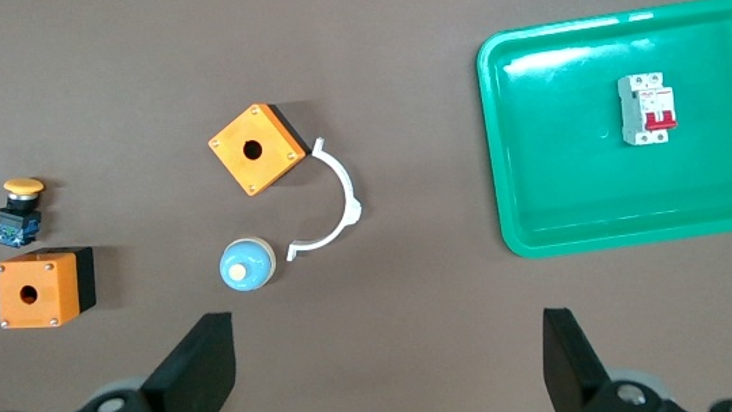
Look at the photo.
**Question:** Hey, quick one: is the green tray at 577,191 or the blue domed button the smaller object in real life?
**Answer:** the blue domed button

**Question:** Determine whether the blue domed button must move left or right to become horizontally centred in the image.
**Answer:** right

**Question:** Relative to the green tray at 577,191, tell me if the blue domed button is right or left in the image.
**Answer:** left

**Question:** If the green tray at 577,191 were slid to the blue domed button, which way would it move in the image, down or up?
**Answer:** down

